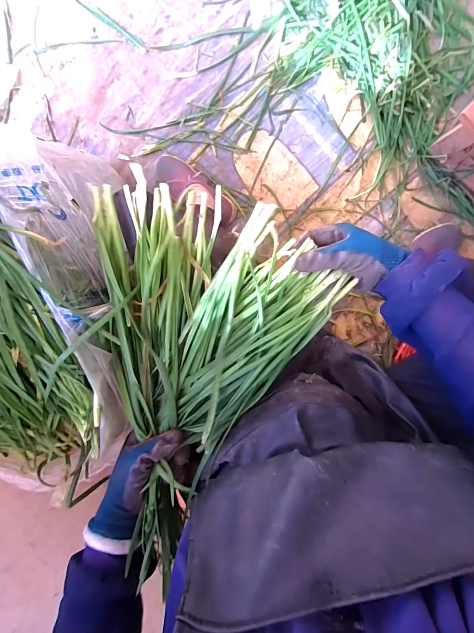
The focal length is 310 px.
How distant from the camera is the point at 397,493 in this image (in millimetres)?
235

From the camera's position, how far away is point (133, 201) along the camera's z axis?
363mm

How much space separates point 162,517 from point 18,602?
0.470m

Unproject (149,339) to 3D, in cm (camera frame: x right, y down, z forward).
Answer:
(-10.6, 2.7, 37.0)

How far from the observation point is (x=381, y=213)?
72.5 centimetres

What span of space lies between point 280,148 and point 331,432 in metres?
0.659

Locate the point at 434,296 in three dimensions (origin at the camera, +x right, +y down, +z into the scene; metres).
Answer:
(0.204, -0.021, 0.318)

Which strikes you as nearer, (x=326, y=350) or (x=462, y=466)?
(x=462, y=466)

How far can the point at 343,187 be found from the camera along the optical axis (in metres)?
0.733

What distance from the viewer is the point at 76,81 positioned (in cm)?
79.8

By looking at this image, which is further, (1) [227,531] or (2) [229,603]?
(1) [227,531]

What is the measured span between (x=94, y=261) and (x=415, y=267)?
0.395m

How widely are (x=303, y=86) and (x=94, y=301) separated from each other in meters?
0.682

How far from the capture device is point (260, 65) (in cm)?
70.5

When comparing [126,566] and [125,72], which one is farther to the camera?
[125,72]

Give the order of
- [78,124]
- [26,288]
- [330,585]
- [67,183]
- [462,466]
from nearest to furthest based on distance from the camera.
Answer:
[330,585] → [462,466] → [26,288] → [67,183] → [78,124]

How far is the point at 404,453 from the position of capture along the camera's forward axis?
0.269 metres

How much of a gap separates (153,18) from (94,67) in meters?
0.187

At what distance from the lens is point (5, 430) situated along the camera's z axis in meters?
0.453

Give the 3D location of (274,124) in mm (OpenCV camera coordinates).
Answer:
(90, -456, 730)

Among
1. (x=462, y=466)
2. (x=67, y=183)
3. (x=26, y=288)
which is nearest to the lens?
(x=462, y=466)

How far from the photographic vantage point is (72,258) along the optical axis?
1.270 feet

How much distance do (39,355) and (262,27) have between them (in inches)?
32.44
